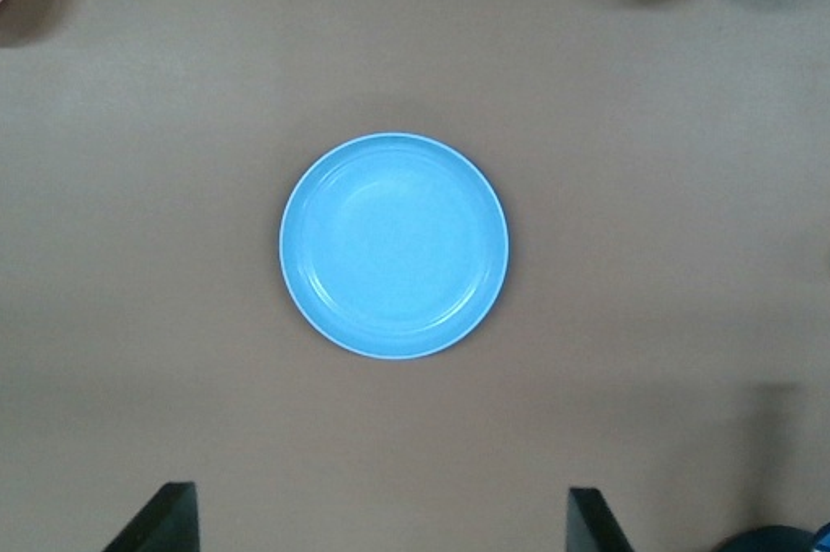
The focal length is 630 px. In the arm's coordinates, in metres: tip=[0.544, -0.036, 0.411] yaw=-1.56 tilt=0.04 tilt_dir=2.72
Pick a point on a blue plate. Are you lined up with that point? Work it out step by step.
Blue plate: pixel (395, 231)
Spot straight below the gripper: (419, 273)
Error right in the picture ≈ -0.022 m
Error up in the picture ≈ 0.037 m
Picture right, in the arm's axes = (cos(yaw), sin(yaw)) = (cos(-1.56), sin(-1.56)) = (0.011, -1.000)
Picture up, in the arm's axes = (-sin(yaw), cos(yaw)) = (1.000, 0.011)
Move = error right × picture right + error up × picture up = -0.022 × (0.011, -1.000) + 0.037 × (1.000, 0.011) = (0.037, 0.022) m
Target = tip + move = (0.544, -0.036) + (0.037, 0.022) = (0.581, -0.014) m
Length of the move = √(0.037² + 0.022²) = 0.043 m
Lined up (within 0.02 m)? 0.043 ≥ 0.02, so no
